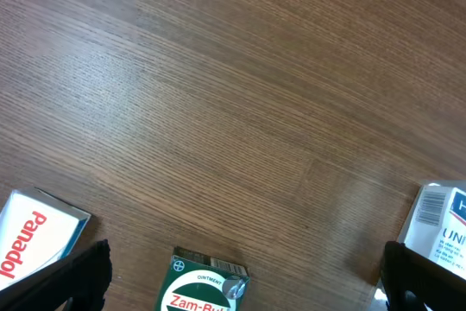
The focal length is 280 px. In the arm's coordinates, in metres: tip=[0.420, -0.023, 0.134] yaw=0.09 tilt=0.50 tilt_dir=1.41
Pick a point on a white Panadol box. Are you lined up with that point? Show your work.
White Panadol box: pixel (23, 246)
Going straight down, the gripper lands at: (223, 201)
Error right in the image ≈ -0.139 m
Error up in the image ≈ -0.028 m
Image right, in the arm's axes = (cos(yaw), sin(yaw)) = (cos(0.09), sin(0.09)) = (0.996, 0.090)
Image up, in the arm's axes = (-sin(yaw), cos(yaw)) = (-0.090, 0.996)
Move = error right * image right + error up * image up = -0.139 * (0.996, 0.090) + (-0.028) * (-0.090, 0.996) = (-0.136, -0.040) m
New position = tip + move = (0.420, -0.023) + (-0.136, -0.040) = (0.284, -0.063) m
Distance to move = sqrt((-0.136)^2 + (-0.040)^2) = 0.142 m
Lined up (within 0.02 m)? 0.142 >= 0.02, so no
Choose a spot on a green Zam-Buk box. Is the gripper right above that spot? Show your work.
Green Zam-Buk box: pixel (204, 286)
Going straight down, the gripper lands at: (223, 201)
Error right in the image ≈ -0.015 m
Error up in the image ≈ -0.060 m
Image right, in the arm's axes = (cos(yaw), sin(yaw)) = (cos(0.09), sin(0.09)) = (0.996, 0.090)
Image up, in the arm's axes = (-sin(yaw), cos(yaw)) = (-0.090, 0.996)
Move = error right * image right + error up * image up = -0.015 * (0.996, 0.090) + (-0.060) * (-0.090, 0.996) = (-0.010, -0.061) m
New position = tip + move = (0.420, -0.023) + (-0.010, -0.061) = (0.410, -0.084) m
Distance to move = sqrt((-0.010)^2 + (-0.061)^2) = 0.062 m
Lined up (within 0.02 m)? 0.062 >= 0.02, so no
